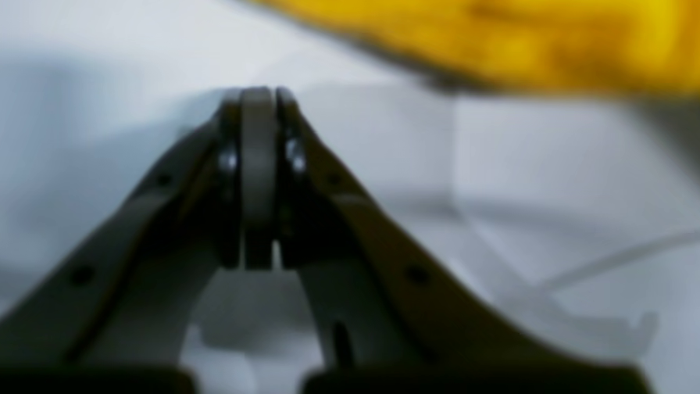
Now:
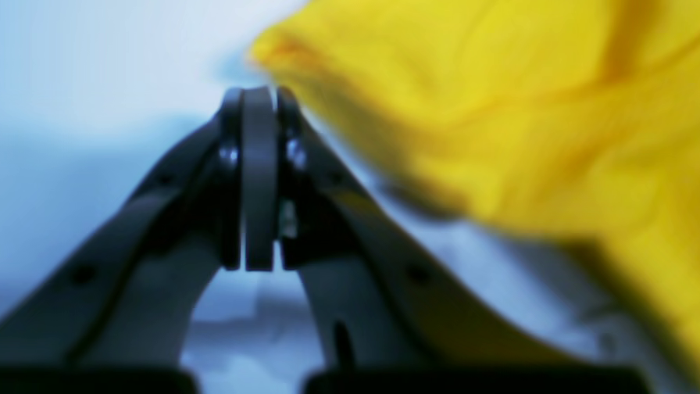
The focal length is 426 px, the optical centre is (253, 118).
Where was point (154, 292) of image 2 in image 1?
on the gripper
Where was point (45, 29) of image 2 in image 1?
out of view
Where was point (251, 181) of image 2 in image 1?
moved
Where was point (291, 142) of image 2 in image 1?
on the gripper
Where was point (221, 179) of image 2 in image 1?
on the gripper
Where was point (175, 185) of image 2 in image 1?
on the gripper
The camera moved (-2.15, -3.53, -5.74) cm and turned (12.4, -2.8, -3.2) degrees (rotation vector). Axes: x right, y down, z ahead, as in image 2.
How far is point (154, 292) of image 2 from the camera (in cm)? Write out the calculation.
In image 1: it moves with the camera, so can't triangulate
Depth by eye: about 7.1 cm
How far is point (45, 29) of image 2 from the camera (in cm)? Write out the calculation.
In image 1: out of view, so can't triangulate
Depth by eye: about 18.8 cm
